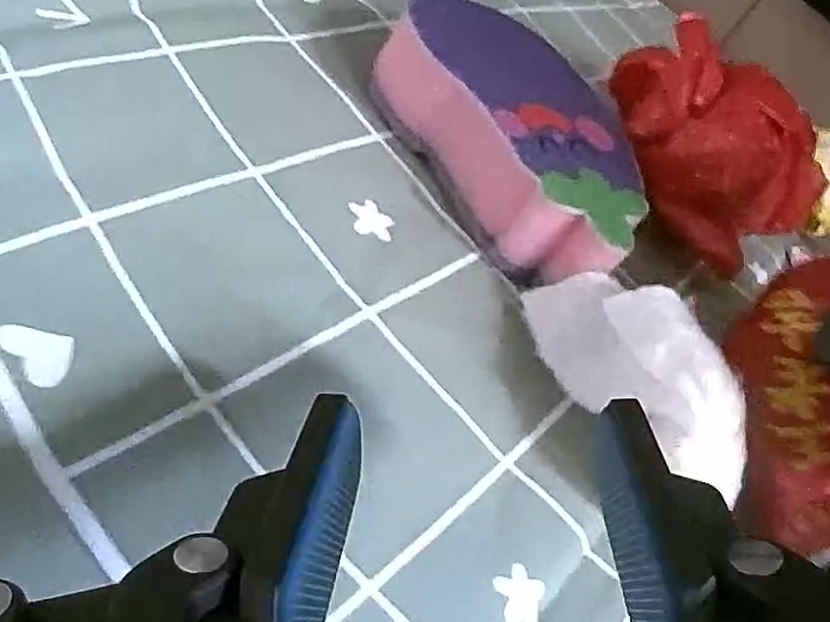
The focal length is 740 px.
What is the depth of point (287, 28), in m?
0.232
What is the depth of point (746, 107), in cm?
24.8
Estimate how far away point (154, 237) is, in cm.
15.1
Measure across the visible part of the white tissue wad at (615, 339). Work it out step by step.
Physical span: about 6.6 cm
Opposite edges: (540, 287), (744, 430)
Apparent span = sqrt((744 - 540)^2 + (430 - 287)^2) = 249 px
